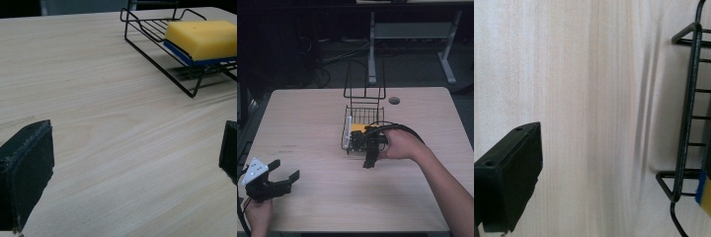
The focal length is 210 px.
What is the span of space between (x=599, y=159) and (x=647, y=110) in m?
0.054

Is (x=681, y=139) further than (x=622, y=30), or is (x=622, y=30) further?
(x=622, y=30)

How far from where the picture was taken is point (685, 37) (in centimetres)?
15.6

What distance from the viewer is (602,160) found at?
0.170m

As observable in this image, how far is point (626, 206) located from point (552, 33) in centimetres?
14.8

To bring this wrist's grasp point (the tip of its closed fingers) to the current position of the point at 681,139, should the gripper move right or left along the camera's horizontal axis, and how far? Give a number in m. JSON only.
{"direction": "right", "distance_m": 0.041}

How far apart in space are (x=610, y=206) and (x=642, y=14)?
0.151 meters

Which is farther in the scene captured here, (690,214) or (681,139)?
(690,214)

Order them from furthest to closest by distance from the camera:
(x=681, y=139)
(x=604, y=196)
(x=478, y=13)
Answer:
(x=604, y=196), (x=478, y=13), (x=681, y=139)

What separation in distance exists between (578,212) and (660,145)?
0.087 metres

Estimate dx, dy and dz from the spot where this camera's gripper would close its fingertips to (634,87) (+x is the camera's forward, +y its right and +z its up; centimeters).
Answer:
(5.0, 1.8, 3.2)

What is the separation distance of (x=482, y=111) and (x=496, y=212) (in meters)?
0.114

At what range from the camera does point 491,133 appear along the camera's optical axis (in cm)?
16.4

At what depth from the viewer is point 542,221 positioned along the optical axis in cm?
17.7

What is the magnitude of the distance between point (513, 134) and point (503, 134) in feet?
0.283

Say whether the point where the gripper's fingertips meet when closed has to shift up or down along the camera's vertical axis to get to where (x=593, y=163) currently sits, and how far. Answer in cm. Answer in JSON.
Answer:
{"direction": "down", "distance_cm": 2.7}

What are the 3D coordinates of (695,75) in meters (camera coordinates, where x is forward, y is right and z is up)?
(0.119, 0.059, 0.024)

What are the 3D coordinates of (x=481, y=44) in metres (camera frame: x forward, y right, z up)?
(0.154, -0.078, 0.052)

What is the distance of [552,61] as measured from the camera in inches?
6.19

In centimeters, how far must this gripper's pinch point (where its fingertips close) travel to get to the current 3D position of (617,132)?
5.6

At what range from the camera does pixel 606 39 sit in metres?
0.156

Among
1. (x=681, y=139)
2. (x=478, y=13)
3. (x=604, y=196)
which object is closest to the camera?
(x=681, y=139)

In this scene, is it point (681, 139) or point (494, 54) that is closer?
point (681, 139)

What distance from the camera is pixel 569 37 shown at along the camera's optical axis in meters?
0.155

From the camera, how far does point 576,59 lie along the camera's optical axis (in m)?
0.157

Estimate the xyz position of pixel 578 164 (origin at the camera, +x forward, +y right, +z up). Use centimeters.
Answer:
(17.0, -1.1, -3.6)

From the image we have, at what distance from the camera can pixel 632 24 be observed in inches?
6.08
